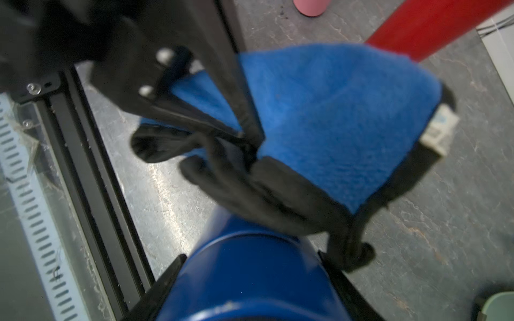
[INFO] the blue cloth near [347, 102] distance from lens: 7 centimetres
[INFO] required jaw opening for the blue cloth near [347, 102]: 8 centimetres
